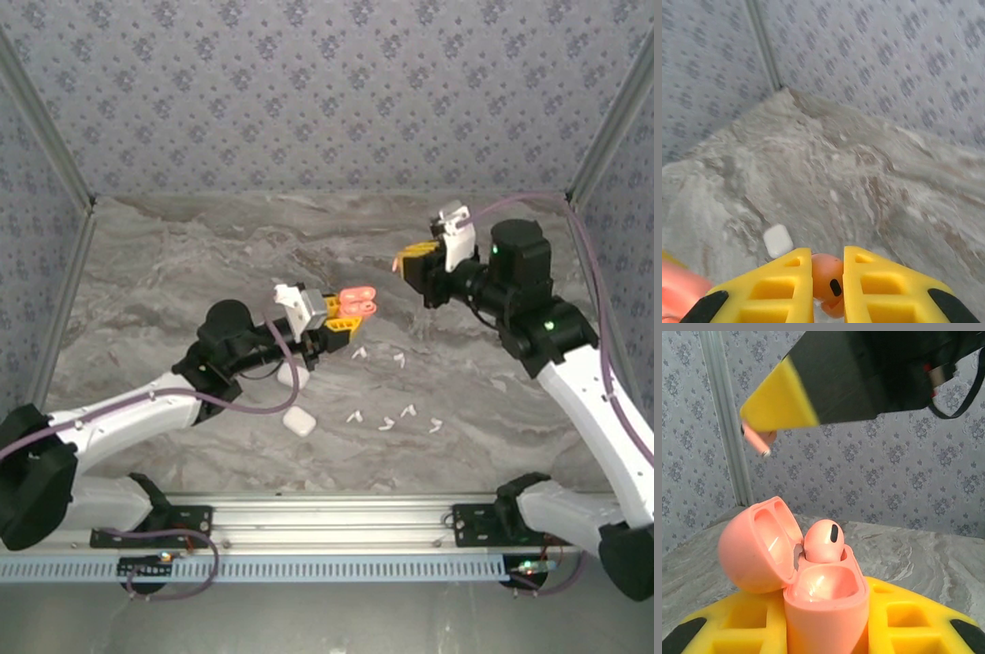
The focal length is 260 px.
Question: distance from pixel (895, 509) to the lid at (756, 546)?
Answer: 67.2cm

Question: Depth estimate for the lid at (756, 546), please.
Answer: 5.9cm

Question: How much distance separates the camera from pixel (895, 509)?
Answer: 69.8cm

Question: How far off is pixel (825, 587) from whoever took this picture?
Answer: 6.6cm

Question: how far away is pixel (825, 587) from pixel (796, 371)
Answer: 9.0cm

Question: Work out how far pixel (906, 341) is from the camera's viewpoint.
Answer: 11.0cm

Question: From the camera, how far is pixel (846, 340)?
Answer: 11.1cm

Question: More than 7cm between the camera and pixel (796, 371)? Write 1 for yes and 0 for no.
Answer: 1

